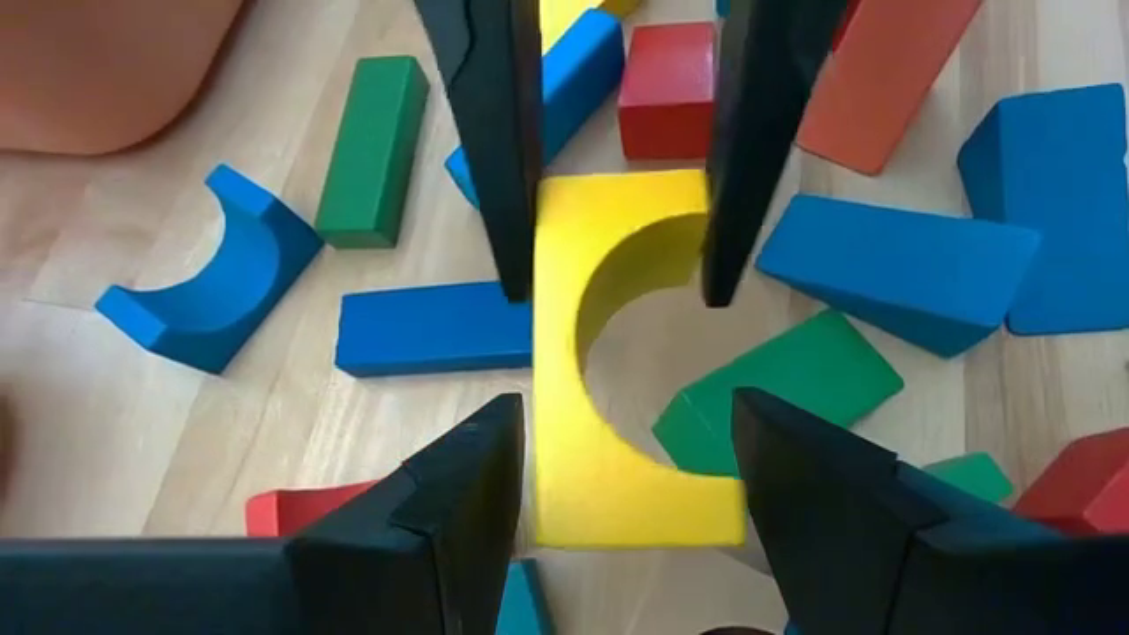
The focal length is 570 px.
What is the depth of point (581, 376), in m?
0.086
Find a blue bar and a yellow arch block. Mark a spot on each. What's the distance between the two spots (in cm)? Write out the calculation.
Blue bar: at (424, 327), depth ≈ 17.2 cm
Yellow arch block: at (558, 371), depth ≈ 8.4 cm
Difference across the image ≈ 4.2 cm
Depth difference = 17.2 - 8.4 = 8.8 cm
Straight-line distance = sqrt(difference across the image^2 + depth difference^2) = sqrt(4.2^2 + 8.8^2) = 9.8 cm
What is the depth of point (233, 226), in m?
0.195
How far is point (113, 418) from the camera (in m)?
0.194
